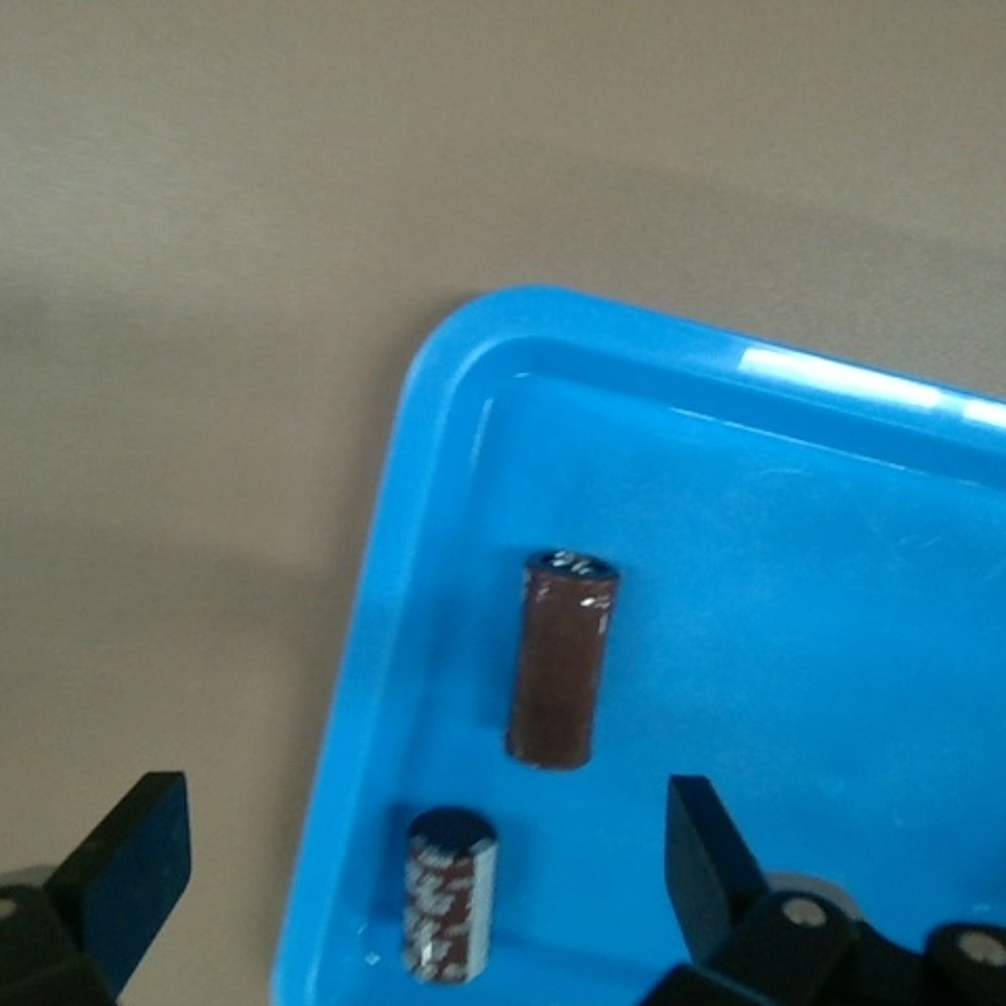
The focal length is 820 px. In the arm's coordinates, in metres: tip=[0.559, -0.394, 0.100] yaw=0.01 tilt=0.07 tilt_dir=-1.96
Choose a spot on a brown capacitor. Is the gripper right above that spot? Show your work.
Brown capacitor: pixel (562, 659)
Going straight down, the gripper lands at: (456, 651)
Error right in the image ≈ 0.033 m
Error up in the image ≈ 0.007 m
Image right, in the arm's axes = (cos(yaw), sin(yaw)) = (cos(0.01), sin(0.01)) = (1.000, 0.010)
Image up, in the arm's axes = (-sin(yaw), cos(yaw)) = (-0.010, 1.000)
Move = error right * image right + error up * image up = 0.033 * (1.000, 0.010) + 0.007 * (-0.010, 1.000) = (0.033, 0.007) m
Goal = tip + move = (0.559, -0.394) + (0.033, 0.007) = (0.592, -0.387) m
Distance to move = sqrt(0.033^2 + 0.007^2) = 0.034 m
Lined up (within 0.02 m)? 0.034 >= 0.02, so no
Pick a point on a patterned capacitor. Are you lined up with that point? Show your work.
Patterned capacitor: pixel (451, 898)
Going straight down, the gripper lands at: (456, 651)
Error right in the image ≈ -0.002 m
Error up in the image ≈ -0.070 m
Image right, in the arm's axes = (cos(yaw), sin(yaw)) = (cos(0.01), sin(0.01)) = (1.000, 0.010)
Image up, in the arm's axes = (-sin(yaw), cos(yaw)) = (-0.010, 1.000)
Move = error right * image right + error up * image up = -0.002 * (1.000, 0.010) + (-0.070) * (-0.010, 1.000) = (-0.001, -0.070) m
Goal = tip + move = (0.559, -0.394) + (-0.001, -0.070) = (0.558, -0.464) m
Distance to move = sqrt((-0.001)^2 + (-0.070)^2) = 0.070 m
Lined up (within 0.02 m)? 0.070 >= 0.02, so no
